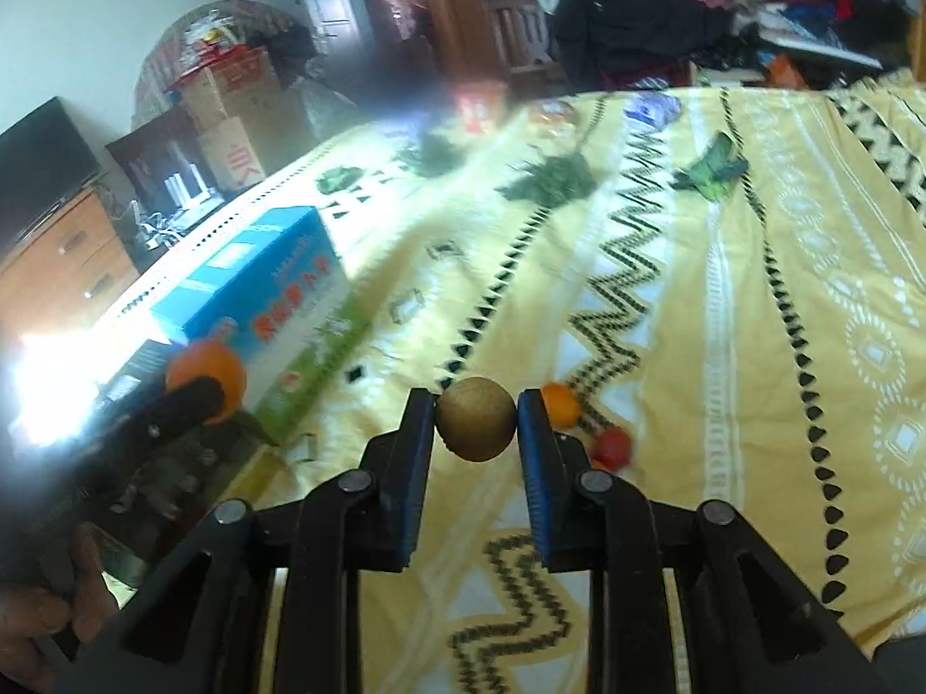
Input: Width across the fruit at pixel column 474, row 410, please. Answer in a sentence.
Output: The true width of the fruit at pixel column 474, row 410 is 2.4 centimeters.
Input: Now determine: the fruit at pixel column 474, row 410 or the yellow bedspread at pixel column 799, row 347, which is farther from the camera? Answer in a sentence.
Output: When the fruit at pixel column 474, row 410 and the yellow bedspread are compared by camera distance, the farther is the yellow bedspread.
